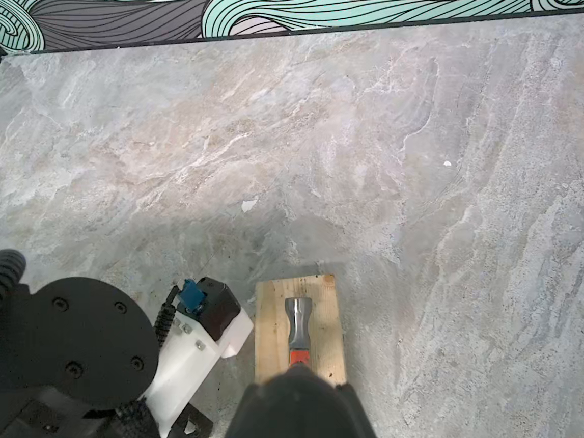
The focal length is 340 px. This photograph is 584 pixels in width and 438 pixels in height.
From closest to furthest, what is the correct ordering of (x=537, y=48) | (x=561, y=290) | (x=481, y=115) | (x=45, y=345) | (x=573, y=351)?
(x=45, y=345) < (x=573, y=351) < (x=561, y=290) < (x=481, y=115) < (x=537, y=48)

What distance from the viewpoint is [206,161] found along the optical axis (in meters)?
0.476

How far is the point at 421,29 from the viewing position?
1.758ft

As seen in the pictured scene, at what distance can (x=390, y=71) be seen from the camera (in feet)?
1.658

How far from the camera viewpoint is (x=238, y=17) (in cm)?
60.1

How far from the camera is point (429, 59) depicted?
0.506m

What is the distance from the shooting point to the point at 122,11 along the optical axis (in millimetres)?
613

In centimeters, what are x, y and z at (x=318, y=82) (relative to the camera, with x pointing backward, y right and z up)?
(-51.6, 4.1, 19.4)

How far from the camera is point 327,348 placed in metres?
0.304

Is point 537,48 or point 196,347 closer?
point 196,347

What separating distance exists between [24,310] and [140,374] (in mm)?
51

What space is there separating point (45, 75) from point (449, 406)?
0.786 metres

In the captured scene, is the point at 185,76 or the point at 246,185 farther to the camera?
the point at 185,76

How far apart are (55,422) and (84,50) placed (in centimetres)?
74.6

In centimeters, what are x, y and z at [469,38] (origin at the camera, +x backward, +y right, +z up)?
(-51.2, 26.9, 25.6)

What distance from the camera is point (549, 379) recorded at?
12.13 inches

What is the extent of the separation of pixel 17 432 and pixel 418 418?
29.4 centimetres

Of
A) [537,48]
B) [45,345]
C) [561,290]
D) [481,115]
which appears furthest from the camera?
[537,48]

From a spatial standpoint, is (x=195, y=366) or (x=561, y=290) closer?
(x=195, y=366)

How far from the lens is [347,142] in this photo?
457 mm

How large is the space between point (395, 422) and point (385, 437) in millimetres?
15

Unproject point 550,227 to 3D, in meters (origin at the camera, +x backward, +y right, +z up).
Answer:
(-0.368, 0.278, -0.008)

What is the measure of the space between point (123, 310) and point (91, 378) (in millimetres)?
34
